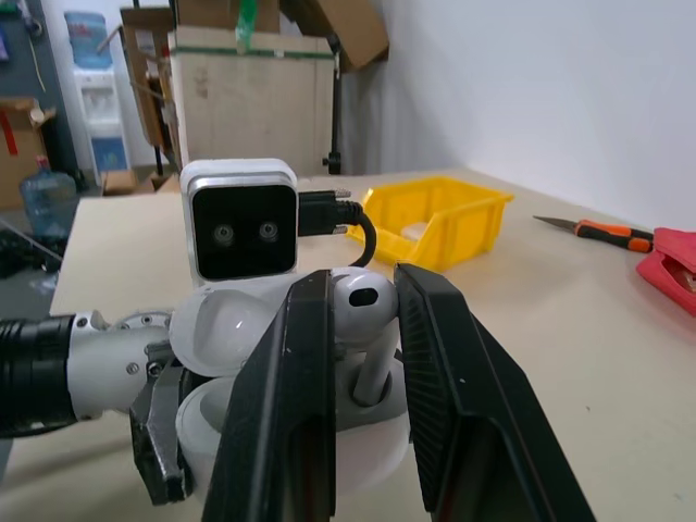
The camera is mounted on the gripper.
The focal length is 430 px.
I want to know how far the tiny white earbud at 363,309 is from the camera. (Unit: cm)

9.1 cm

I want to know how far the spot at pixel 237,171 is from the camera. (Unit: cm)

16.7 cm

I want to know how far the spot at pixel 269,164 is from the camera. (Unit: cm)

17.6 cm

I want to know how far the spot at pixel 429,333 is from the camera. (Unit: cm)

6.9 cm

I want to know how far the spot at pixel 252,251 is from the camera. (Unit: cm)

17.8 cm

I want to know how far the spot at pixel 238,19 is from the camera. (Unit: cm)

101.1 cm

